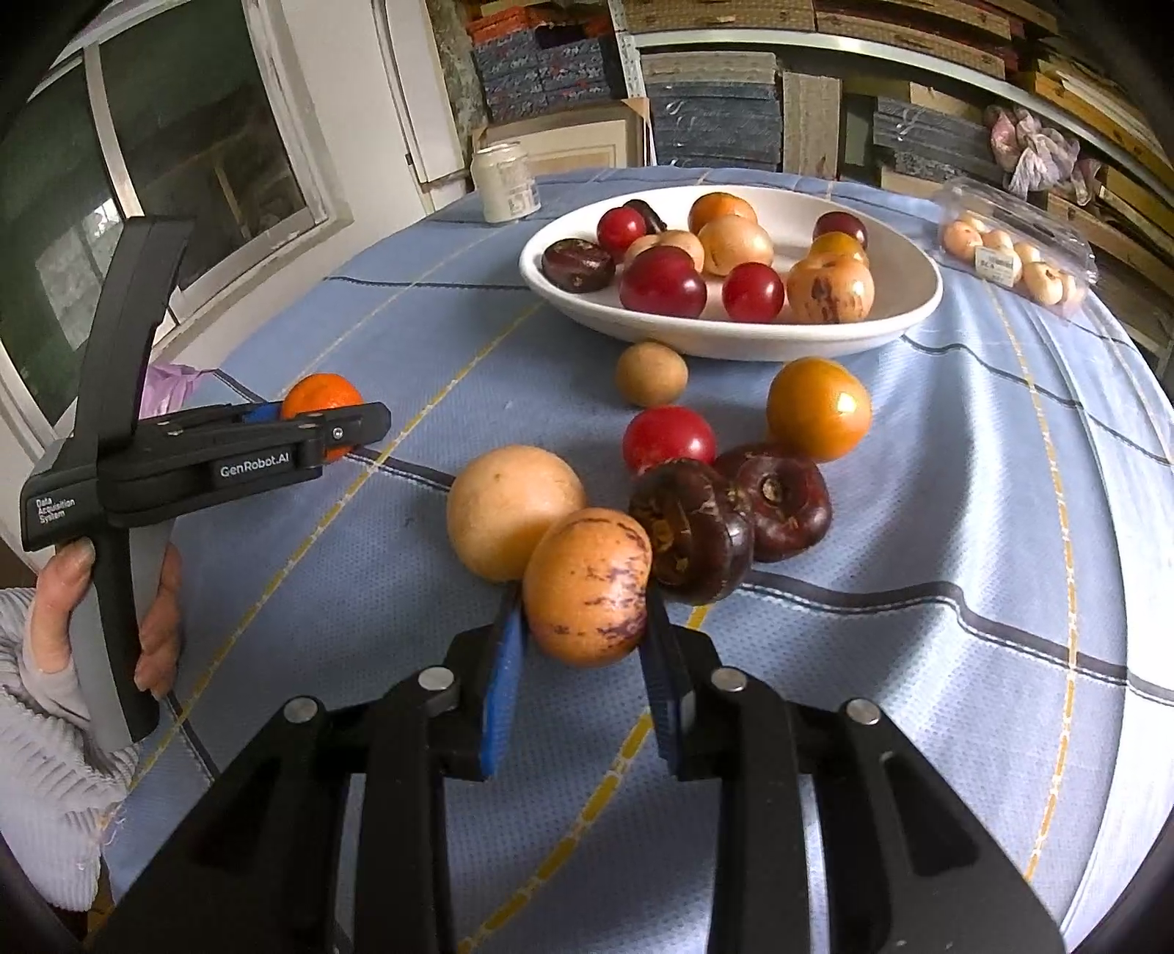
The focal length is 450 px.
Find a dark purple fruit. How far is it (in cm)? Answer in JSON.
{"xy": [784, 488], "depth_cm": 12.5}
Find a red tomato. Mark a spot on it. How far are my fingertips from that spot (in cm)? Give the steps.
Where the fingertips would meet: pixel (583, 607), depth ≈ 12.9 cm
Red tomato: pixel (658, 435), depth ≈ 13.9 cm
Ahead = object depth − fingertip depth = 13.9 − 12.9 = 1.0 cm
Right of the fingertips ≈ 2.3 cm
Down from the fingertips ≈ -5.1 cm
Distance = √(ahead² + right² + down²) = √(1.0² + 2.3² + (-5.1)²) = 5.7 cm
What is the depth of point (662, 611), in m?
0.097
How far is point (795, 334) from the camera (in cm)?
14.5
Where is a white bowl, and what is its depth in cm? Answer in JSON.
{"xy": [907, 279], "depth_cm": 19.2}
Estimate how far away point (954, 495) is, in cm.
12.1
